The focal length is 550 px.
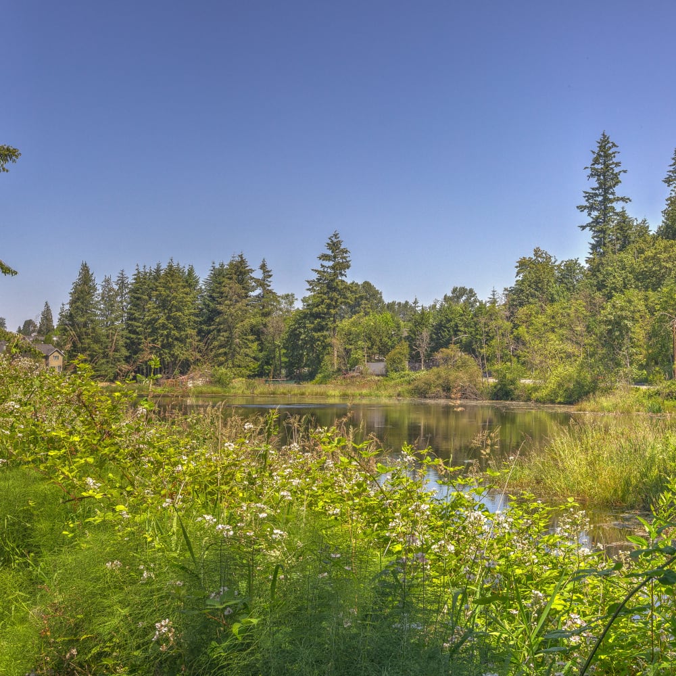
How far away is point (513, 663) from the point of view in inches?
81.8

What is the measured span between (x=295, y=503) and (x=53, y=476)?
1744 mm

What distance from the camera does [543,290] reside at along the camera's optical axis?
173ft

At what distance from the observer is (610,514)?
797 centimetres

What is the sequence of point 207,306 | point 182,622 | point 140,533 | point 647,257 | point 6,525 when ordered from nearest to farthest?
point 182,622 < point 140,533 < point 6,525 < point 647,257 < point 207,306

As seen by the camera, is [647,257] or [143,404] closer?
[143,404]

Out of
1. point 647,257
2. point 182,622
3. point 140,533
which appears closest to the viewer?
point 182,622

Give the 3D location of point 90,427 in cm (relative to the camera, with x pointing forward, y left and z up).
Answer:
(406, 181, -66)

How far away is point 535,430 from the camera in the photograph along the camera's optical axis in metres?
17.8

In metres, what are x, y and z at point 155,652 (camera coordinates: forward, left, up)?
(2.01, 0.66, -1.14)

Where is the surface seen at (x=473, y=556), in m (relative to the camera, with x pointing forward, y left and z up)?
(2.92, -0.71, -1.15)

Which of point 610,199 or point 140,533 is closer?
point 140,533

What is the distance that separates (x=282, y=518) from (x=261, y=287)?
189ft

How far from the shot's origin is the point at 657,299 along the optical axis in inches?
1253

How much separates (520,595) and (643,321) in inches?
1261

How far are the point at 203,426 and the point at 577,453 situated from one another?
690 cm

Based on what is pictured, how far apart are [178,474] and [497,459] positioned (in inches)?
353

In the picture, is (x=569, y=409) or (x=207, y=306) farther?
(x=207, y=306)

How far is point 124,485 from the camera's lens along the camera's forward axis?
4039 mm

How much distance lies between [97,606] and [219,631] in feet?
2.29

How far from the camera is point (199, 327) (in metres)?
51.8

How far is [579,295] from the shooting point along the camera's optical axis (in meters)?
45.0

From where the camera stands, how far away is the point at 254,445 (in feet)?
15.4
